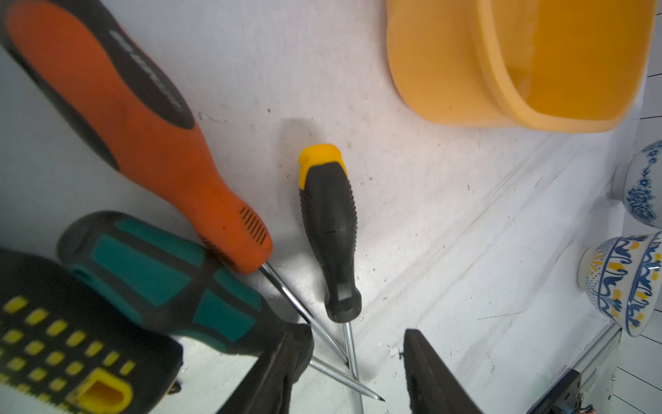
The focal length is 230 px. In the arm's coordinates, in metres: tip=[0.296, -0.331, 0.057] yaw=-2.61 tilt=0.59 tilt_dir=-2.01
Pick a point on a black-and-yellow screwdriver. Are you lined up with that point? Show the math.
Black-and-yellow screwdriver: pixel (329, 229)
Where the gripper would land: (307, 295)
Gap right in the image ≈ 0.003 m
Gap up in the image ≈ 0.039 m
Image right, in the arm's axes = (cos(yaw), sin(yaw)) = (cos(-2.61), sin(-2.61)) = (-0.862, -0.507)
Image up, in the arm's axes = (-sin(yaw), cos(yaw)) = (0.507, -0.862)
Move = gap right × image right + gap up × image up = 0.003 × (-0.862, -0.507) + 0.039 × (0.507, -0.862) = (0.017, -0.035) m
New position = tip + move = (0.296, -0.331) + (0.017, -0.035) = (0.313, -0.366) m
Length of the move = √(0.017² + (-0.035)²) = 0.039 m
Lined up (within 0.02 m)? 0.039 ≥ 0.02, so no
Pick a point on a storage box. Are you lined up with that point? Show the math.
Storage box: pixel (448, 72)
Where the gripper would land: (307, 295)
Gap right in the image ≈ 0.050 m
Gap up in the image ≈ 0.102 m
Image right, in the arm's axes = (cos(yaw), sin(yaw)) = (cos(-2.61), sin(-2.61)) = (-0.862, -0.507)
Image up, in the arm's axes = (-sin(yaw), cos(yaw)) = (0.507, -0.862)
Move = gap right × image right + gap up × image up = 0.050 × (-0.862, -0.507) + 0.102 × (0.507, -0.862) = (0.009, -0.113) m
New position = tip + move = (0.296, -0.331) + (0.009, -0.113) = (0.305, -0.444) m
Length of the move = √(0.009² + (-0.113)²) = 0.113 m
Lined up (within 0.02 m)? 0.113 ≥ 0.02, so no
